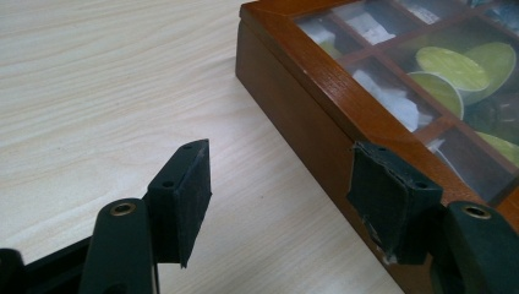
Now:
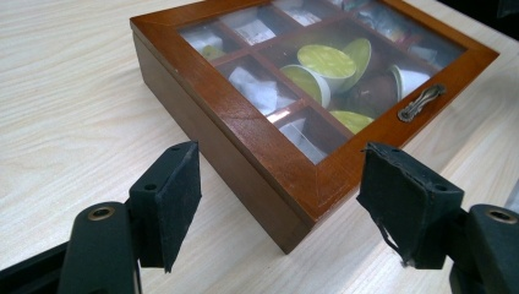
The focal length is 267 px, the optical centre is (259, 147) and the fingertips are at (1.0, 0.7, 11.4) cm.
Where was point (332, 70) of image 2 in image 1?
[462, 80]
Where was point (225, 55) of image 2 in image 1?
[346, 55]
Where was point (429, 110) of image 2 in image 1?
out of view
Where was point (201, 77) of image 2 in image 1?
[333, 82]
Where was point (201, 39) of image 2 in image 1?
[314, 34]
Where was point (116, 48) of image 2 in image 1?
[204, 35]
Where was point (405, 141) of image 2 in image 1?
out of view
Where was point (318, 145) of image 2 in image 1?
[469, 176]
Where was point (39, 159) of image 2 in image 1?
[135, 156]
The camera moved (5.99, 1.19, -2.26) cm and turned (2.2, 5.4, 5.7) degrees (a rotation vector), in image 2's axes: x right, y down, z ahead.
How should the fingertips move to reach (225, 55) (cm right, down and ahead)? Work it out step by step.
Match in image 1: (346, 55)
Lens distortion: small
With the camera's turn undone = (346, 55) rotated by (-2.2, -5.4, -5.7) degrees = (309, 62)
Shift in x = 309 - 225 = 84 px
Pixels from centre = 309 - 259 = 50 px
Depth = (focal length * move right - pixels from centre * move ahead) / shift = (267 * 5.99 - 50 * (-2.26)) / 84 = (1599.33 - (-113)) / 84 = 1712.33 / 84 = 20.4 cm
Right of the camera = (x - centre x) * depth / focal length = (225 - 259) * 20.4 / 267 = -2.6 cm
Down from the camera = (y - centre y) * depth / focal length = (55 - 147) * 20.4 / 267 = -7.0 cm
Offset = (right, down, depth) - fingertips = (-2.6, -7.0, 20.4) - (1.0, 0.7, 11.4) = (-3.6, -7.7, 9.0) cm
Between the fingers? no
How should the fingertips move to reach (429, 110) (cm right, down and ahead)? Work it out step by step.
Match in image 1: out of view, so can't triangulate
Estimated depth ~ 18.3 cm
Right of the camera ~ 11.8 cm
Down from the camera ~ -2.5 cm
Offset = (right, down, depth) - fingertips = (11.8, -2.5, 18.3) - (1.0, 0.7, 11.4) = (10.8, -3.2, 6.9) cm
Between the fingers? no
